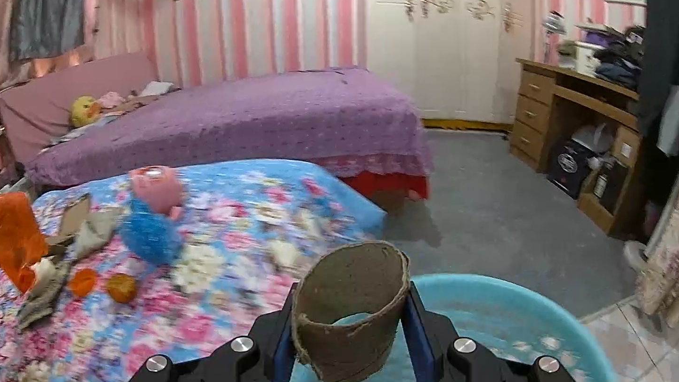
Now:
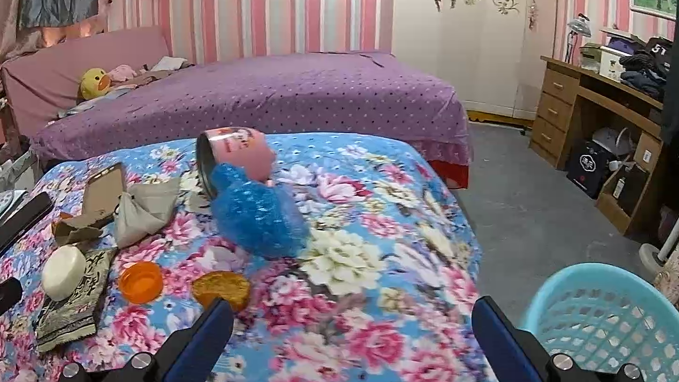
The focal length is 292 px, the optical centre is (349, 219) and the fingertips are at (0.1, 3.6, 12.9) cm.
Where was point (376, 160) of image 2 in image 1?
[267, 183]
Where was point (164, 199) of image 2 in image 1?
[107, 224]
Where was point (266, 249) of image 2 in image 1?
[151, 259]
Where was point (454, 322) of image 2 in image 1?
[252, 320]
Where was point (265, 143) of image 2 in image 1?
[177, 177]
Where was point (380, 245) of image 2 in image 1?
[226, 257]
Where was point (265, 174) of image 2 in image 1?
[174, 202]
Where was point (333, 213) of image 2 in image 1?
[209, 231]
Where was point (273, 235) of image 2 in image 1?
[152, 249]
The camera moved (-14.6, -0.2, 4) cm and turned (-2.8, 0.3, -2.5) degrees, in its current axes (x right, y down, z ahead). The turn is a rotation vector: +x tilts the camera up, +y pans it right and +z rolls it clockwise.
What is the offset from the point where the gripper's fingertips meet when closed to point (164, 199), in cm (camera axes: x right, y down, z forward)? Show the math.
Same point in image 1: (107, 224)
Lens distortion: too large to triangulate
Depth by eye ≈ 26.1 cm
Right of the camera ≈ -19.3 cm
Down from the camera ≈ -2.0 cm
Offset = (right, down, depth) - fingertips = (-19.3, -2.0, 26.1) - (0.1, 3.6, 12.9) = (-19.4, -5.6, 13.2) cm
Is that point where the fingertips would close? no
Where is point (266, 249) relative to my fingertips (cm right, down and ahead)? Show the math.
Same point in image 1: (151, 259)
Lens distortion: too large to triangulate
Depth by eye ≈ 20.9 cm
Right of the camera ≈ -6.1 cm
Down from the camera ≈ 2.3 cm
Offset = (right, down, depth) - fingertips = (-6.1, 2.3, 20.9) - (0.1, 3.6, 12.9) = (-6.2, -1.3, 8.0) cm
Is that point where the fingertips would close? no
